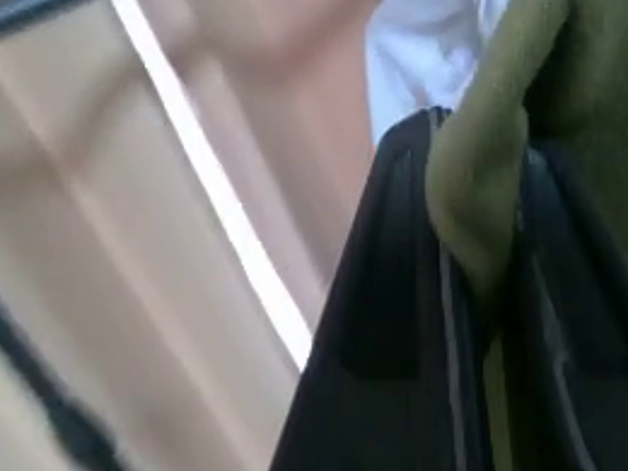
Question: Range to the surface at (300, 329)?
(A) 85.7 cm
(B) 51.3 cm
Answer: (A) 85.7 cm

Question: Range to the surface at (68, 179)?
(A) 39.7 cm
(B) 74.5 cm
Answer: (B) 74.5 cm

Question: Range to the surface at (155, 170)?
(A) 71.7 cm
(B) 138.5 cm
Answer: (A) 71.7 cm

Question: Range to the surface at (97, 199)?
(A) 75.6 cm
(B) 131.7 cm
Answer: (A) 75.6 cm

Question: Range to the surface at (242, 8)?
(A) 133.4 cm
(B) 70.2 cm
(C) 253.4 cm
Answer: (B) 70.2 cm

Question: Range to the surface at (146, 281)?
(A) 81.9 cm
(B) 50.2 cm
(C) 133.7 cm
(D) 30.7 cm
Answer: (A) 81.9 cm

